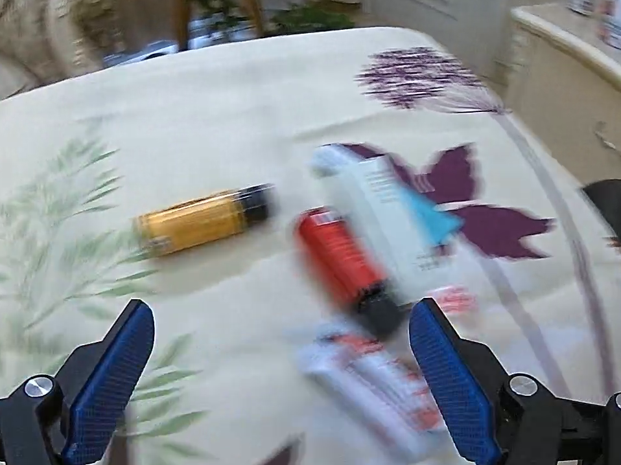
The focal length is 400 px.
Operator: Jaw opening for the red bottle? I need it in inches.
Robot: 1.0 inches
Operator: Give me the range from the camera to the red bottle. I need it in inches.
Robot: 6.8 inches
